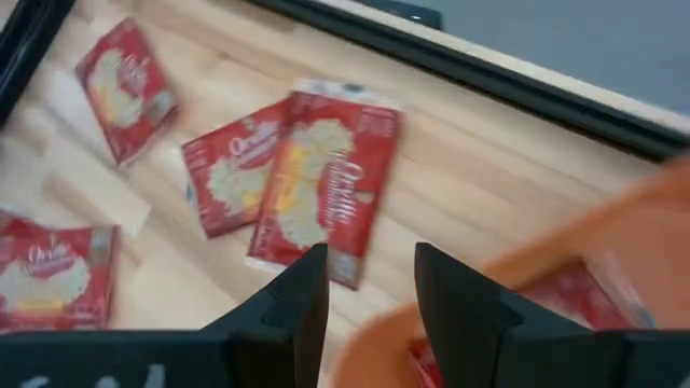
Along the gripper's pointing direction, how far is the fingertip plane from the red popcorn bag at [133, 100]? 350 millimeters
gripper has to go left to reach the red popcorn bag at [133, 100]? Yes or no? yes
